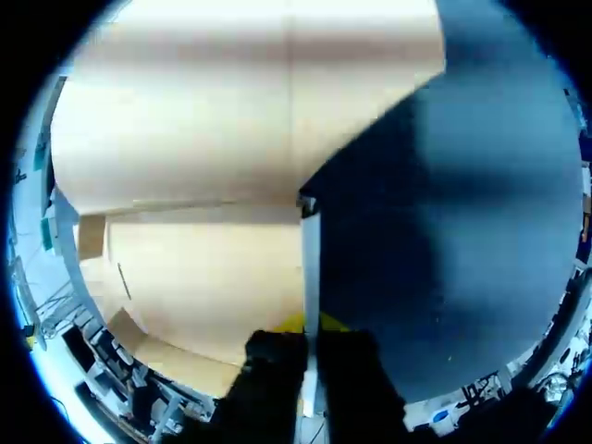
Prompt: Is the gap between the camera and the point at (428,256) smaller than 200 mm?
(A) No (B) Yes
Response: B

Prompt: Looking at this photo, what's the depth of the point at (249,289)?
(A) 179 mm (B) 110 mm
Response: B

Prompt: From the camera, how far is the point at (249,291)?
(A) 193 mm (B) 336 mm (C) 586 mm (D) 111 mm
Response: D

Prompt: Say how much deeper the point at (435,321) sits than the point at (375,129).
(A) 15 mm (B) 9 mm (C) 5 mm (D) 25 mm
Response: D

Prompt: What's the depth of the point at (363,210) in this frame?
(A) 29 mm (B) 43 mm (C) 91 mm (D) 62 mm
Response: C

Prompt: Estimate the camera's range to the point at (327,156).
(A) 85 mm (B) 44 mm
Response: A

